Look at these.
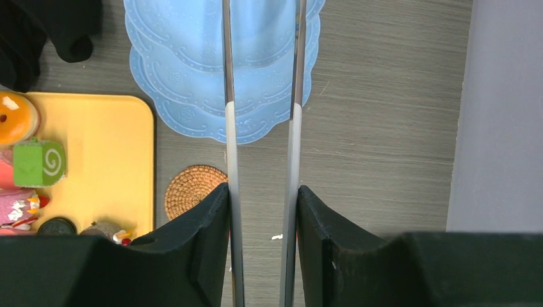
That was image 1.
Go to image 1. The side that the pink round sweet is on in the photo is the left.
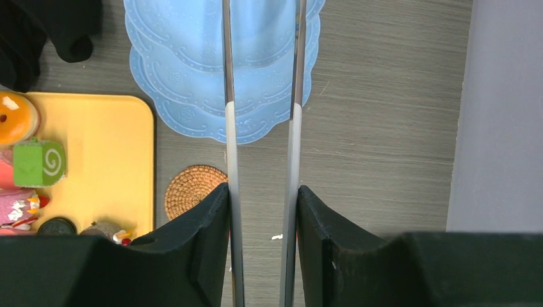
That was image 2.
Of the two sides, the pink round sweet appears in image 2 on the left.
